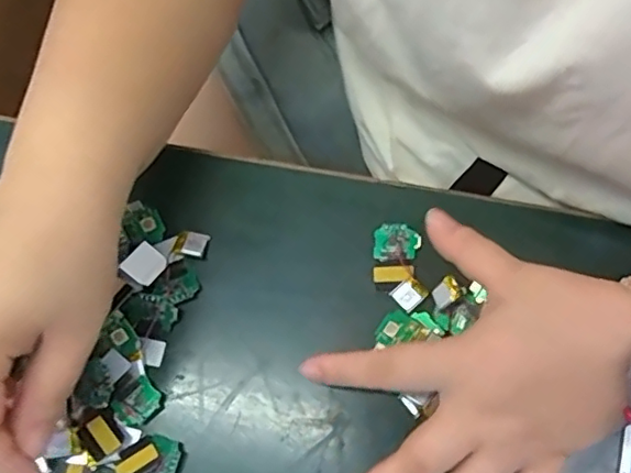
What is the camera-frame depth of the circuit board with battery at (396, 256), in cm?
34.4
